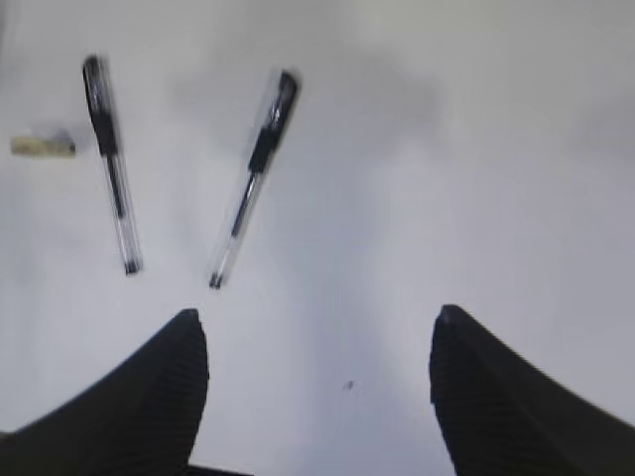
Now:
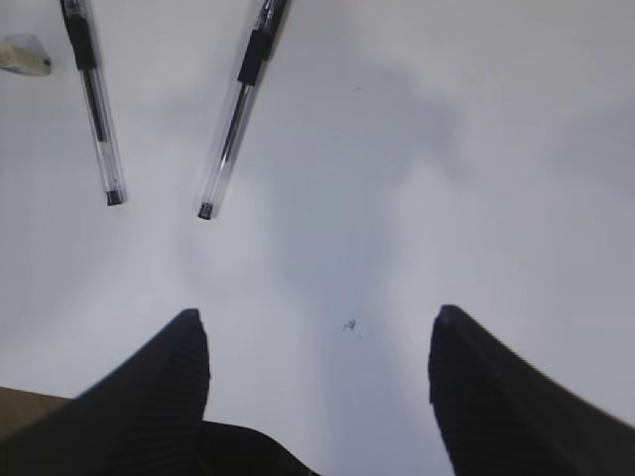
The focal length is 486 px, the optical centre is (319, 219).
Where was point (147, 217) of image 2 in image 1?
[162, 287]
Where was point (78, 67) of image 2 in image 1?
[102, 153]
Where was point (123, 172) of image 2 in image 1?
[139, 243]
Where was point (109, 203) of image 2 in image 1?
[127, 272]
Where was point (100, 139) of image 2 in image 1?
[120, 215]
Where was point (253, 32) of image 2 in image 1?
[262, 130]
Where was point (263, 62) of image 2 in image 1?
[271, 153]
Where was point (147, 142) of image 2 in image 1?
[163, 219]
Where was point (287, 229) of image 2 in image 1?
[290, 299]
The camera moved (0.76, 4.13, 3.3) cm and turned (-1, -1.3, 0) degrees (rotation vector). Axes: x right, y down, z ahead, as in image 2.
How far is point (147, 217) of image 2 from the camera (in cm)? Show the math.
In image 1: (162, 287)
Lens distortion: small
With the camera's turn undone = (162, 287) rotated by (1, 1.3, 0) degrees = (174, 278)
Shift in y = 278 - 217 = 61 px
Pixels from centre = 278 - 219 = 59 px
Depth = (focal length * move down - pixels from centre * move ahead) / shift = (486 * 4.13 - 59 * 3.3) / 61 = (2007.18 - 194.7) / 61 = 1812.48 / 61 = 29.7 cm
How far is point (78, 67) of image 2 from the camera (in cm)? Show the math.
In image 1: (102, 153)
Lens distortion: small
With the camera's turn undone = (102, 153) rotated by (1, 1.3, 0) degrees = (115, 145)
Shift in y = 145 - 67 = 78 px
Pixels from centre = 145 - 219 = -74 px
Depth = (focal length * move down - pixels from centre * move ahead) / shift = (486 * 4.13 - (-74) * 3.3) / 78 = (2007.18 - (-244.2)) / 78 = 2251.38 / 78 = 28.9 cm
